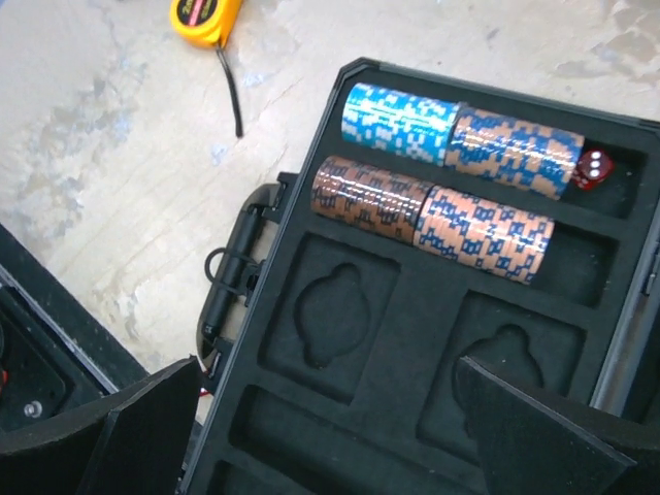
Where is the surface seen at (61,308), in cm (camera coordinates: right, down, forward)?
(-24.5, 5.6, 40.7)

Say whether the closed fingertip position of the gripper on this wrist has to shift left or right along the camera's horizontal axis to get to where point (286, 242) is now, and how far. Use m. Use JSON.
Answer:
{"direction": "left", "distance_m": 0.028}

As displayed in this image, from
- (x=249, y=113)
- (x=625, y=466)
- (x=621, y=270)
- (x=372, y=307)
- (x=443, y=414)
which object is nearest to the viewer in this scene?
(x=625, y=466)

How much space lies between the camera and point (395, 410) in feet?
0.838

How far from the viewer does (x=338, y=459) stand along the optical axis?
28.0 centimetres

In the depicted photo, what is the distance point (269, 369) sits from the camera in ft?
0.932

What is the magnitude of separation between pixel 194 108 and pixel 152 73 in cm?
6.3

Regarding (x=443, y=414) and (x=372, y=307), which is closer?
(x=443, y=414)

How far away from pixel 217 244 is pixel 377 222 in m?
0.159

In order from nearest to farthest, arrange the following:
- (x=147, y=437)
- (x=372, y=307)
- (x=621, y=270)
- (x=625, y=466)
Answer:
1. (x=625, y=466)
2. (x=147, y=437)
3. (x=621, y=270)
4. (x=372, y=307)

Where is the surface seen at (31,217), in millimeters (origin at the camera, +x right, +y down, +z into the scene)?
(-287, -29, 431)

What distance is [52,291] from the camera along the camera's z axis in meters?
0.414

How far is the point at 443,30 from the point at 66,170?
36.1cm

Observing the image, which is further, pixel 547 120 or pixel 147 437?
pixel 547 120

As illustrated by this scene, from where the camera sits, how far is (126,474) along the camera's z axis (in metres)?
0.090

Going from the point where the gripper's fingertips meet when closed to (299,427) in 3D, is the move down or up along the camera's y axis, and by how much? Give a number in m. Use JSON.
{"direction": "down", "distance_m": 0.080}

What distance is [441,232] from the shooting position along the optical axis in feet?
0.819

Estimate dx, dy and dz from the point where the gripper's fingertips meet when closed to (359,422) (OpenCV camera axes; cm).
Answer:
(1.8, 6.5, 11.5)

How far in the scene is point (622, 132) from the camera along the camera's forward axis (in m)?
0.247

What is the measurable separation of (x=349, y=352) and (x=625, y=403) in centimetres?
15.2

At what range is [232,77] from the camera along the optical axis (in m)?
0.388

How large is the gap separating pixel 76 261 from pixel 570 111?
0.409m

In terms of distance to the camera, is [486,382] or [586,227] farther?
[586,227]

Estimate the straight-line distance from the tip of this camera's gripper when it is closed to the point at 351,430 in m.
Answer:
0.135

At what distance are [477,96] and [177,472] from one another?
25.3 centimetres

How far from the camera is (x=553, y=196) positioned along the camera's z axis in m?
0.249

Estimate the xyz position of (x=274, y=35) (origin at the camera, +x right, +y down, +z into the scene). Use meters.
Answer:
(-0.047, -0.181, 0.383)
